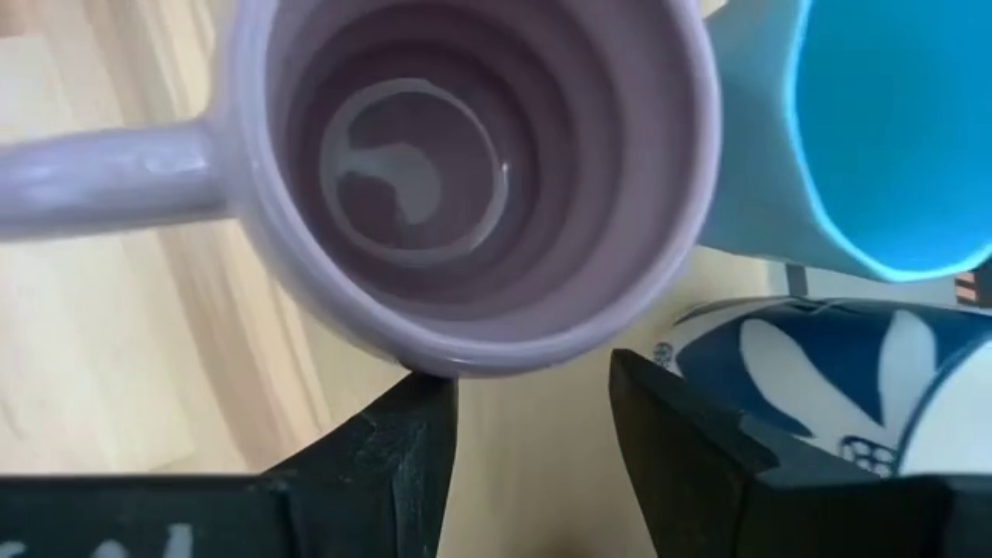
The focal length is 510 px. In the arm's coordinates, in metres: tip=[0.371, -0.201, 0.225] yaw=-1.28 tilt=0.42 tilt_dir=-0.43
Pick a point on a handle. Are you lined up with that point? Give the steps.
Handle: pixel (90, 183)
Spot straight below the gripper: (409, 294)
Error right in the image ≈ -0.076 m
Error up in the image ≈ 0.035 m
Image right, in the arm's axes = (cos(yaw), sin(yaw)) = (cos(-1.28), sin(-1.28)) = (0.287, -0.958)
Image up, in the arm's axes = (-sin(yaw), cos(yaw)) = (0.958, 0.287)
Move = error right × image right + error up × image up = -0.076 × (0.287, -0.958) + 0.035 × (0.958, 0.287) = (0.012, 0.083) m
Target = tip + move = (0.371, -0.201) + (0.012, 0.083) = (0.383, -0.118) m
Length of the move = √(0.012² + 0.083²) = 0.084 m
Lined up (within 0.02 m)? 0.084 ≥ 0.02, so no
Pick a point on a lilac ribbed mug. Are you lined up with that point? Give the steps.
Lilac ribbed mug: pixel (450, 148)
Spot straight below the gripper: (409, 294)
Error right in the image ≈ -0.014 m, after correcting for the viewing angle (in raw pixels, the point is right of the landing spot)
Error up in the image ≈ 0.052 m
Image right, in the arm's axes = (cos(yaw), sin(yaw)) = (cos(-1.28), sin(-1.28)) = (0.287, -0.958)
Image up, in the arm's axes = (-sin(yaw), cos(yaw)) = (0.958, 0.287)
Move = error right × image right + error up × image up = -0.014 × (0.287, -0.958) + 0.052 × (0.958, 0.287) = (0.046, 0.028) m
Target = tip + move = (0.371, -0.201) + (0.046, 0.028) = (0.417, -0.173) m
Length of the move = √(0.046² + 0.028²) = 0.054 m
Lined up (within 0.02 m)? 0.054 ≥ 0.02, so no
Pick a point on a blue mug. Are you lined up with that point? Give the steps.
Blue mug: pixel (856, 183)
Spot straight below the gripper: (409, 294)
Error right in the image ≈ 0.111 m
Error up in the image ≈ 0.047 m
Image right, in the arm's axes = (cos(yaw), sin(yaw)) = (cos(-1.28), sin(-1.28)) = (0.287, -0.958)
Image up, in the arm's axes = (-sin(yaw), cos(yaw)) = (0.958, 0.287)
Move = error right × image right + error up × image up = 0.111 × (0.287, -0.958) + 0.047 × (0.958, 0.287) = (0.077, -0.093) m
Target = tip + move = (0.371, -0.201) + (0.077, -0.093) = (0.448, -0.294) m
Length of the move = √(0.077² + (-0.093)²) = 0.121 m
Lined up (within 0.02 m)? 0.121 ≥ 0.02, so no
